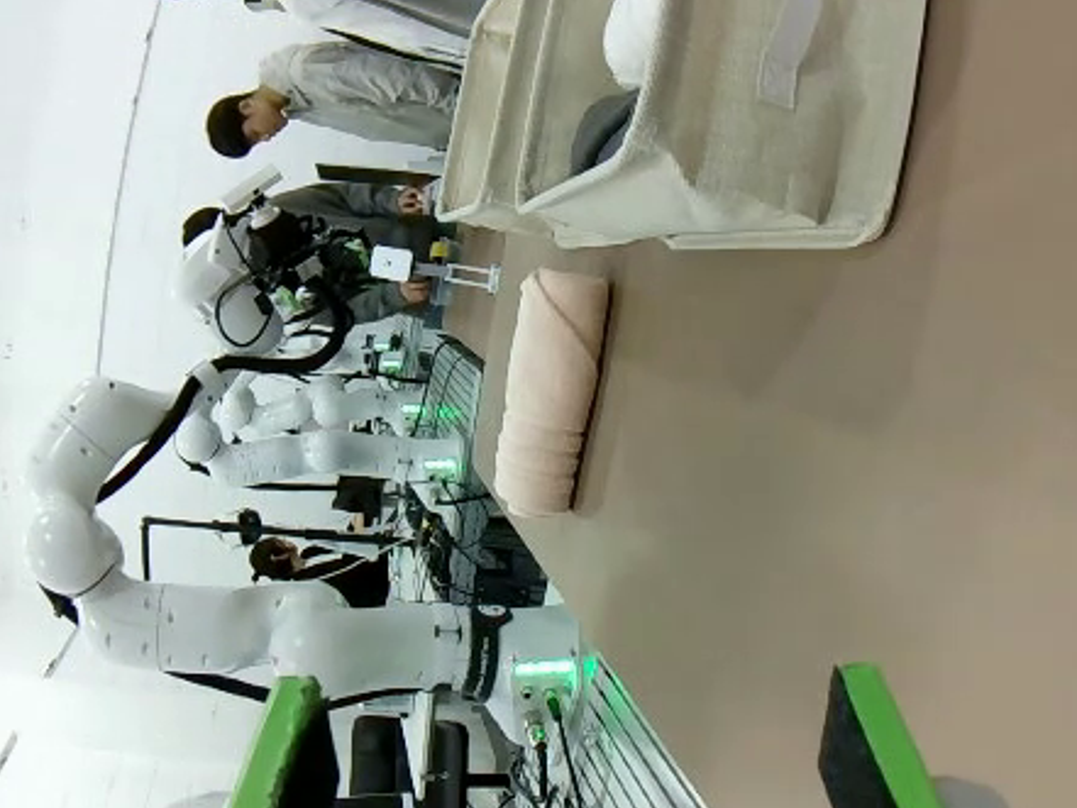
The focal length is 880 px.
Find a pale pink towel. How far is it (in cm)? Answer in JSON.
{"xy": [560, 335], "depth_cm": 72.4}
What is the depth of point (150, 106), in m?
4.333
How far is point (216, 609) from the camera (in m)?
1.025
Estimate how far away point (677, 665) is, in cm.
54.8
